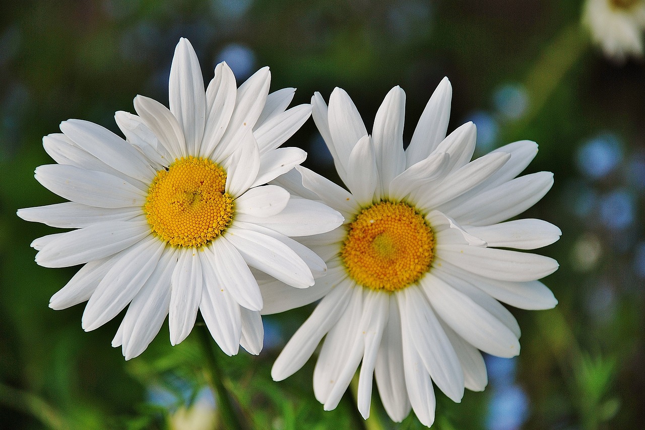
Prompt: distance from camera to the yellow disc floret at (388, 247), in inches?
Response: 5.6in

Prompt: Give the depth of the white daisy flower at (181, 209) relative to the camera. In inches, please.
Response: 5.3in

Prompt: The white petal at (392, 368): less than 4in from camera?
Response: nope

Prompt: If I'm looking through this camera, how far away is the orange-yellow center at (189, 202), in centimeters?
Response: 13.5cm

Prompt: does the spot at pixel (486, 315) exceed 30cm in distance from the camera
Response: nope

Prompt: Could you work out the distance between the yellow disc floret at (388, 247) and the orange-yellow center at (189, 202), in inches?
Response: 1.4in

